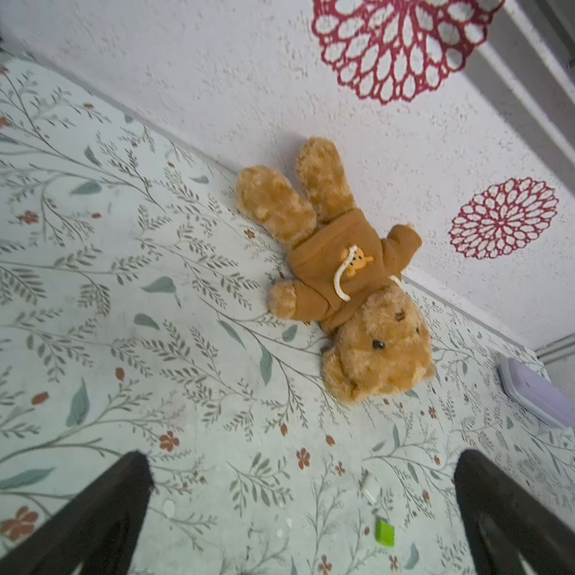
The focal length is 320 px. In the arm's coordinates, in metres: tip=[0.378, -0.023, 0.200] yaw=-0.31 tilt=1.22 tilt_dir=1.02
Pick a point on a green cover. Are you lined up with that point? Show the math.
Green cover: at (385, 531)
Where the gripper would land if lowered straight down: (154, 523)
Offset right in the picture ≈ 0.218 m
Offset up in the picture ≈ 0.003 m
Picture right, in the arm's axes = (cos(yaw), sin(yaw)) = (cos(-0.31), sin(-0.31)) = (0.952, -0.305)
Picture up, in the arm's axes = (-sin(yaw), cos(yaw)) = (0.305, 0.952)
Move = offset right × picture right + offset up × picture up = 0.218 × (0.952, -0.305) + 0.003 × (0.305, 0.952) = (0.208, -0.064) m
Goal = tip + move = (0.378, -0.023) + (0.208, -0.064) = (0.586, -0.087) m
Length of the move = √(0.208² + (-0.064)²) = 0.218 m
Lined up (within 0.02 m)? 0.218 ≥ 0.02, so no
